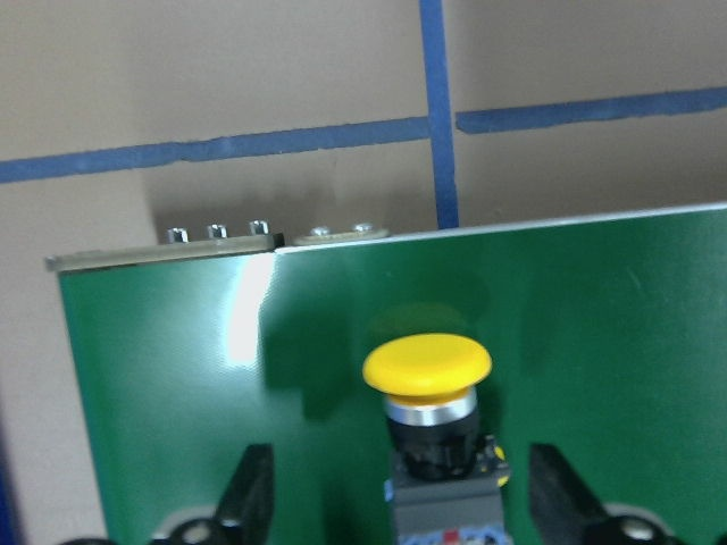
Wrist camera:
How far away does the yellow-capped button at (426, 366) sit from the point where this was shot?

Around 16.9 centimeters.

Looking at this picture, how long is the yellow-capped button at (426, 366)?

Around 4.3 centimeters.

